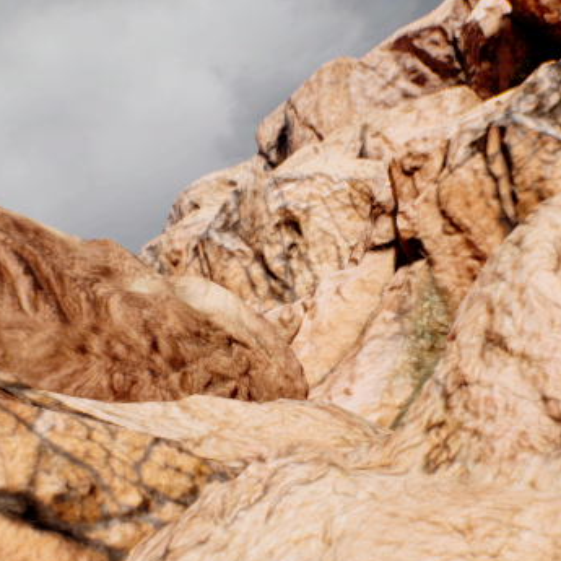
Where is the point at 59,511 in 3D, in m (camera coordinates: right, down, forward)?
(-3.07, 3.24, 7.10)

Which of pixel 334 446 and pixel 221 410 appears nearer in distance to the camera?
pixel 334 446

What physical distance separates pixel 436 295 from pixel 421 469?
1823 centimetres

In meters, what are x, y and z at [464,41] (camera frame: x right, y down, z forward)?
(24.26, -30.89, 70.90)

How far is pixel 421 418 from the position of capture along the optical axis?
20.2 ft

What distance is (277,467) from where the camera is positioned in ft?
20.3

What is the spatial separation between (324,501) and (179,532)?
2.46m

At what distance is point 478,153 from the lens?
72.5ft

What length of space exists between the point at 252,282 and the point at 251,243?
3.09 m

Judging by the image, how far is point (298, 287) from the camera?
39388 mm

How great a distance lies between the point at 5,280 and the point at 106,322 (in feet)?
8.81

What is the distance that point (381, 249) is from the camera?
94.0 ft

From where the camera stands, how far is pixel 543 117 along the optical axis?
2073cm

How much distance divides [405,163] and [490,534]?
80.9 feet

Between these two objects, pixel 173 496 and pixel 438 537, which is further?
pixel 173 496

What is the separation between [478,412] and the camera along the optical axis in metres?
5.53

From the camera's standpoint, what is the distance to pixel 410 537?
164 inches

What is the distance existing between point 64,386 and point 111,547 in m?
6.36

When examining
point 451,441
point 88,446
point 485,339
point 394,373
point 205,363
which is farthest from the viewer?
point 394,373

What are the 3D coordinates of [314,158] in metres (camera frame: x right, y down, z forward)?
(2.90, -9.76, 43.92)

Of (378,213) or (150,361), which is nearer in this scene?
(150,361)

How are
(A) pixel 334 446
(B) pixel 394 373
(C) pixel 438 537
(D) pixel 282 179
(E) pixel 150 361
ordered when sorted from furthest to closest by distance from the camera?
1. (D) pixel 282 179
2. (B) pixel 394 373
3. (E) pixel 150 361
4. (A) pixel 334 446
5. (C) pixel 438 537

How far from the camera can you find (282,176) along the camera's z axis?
4221cm
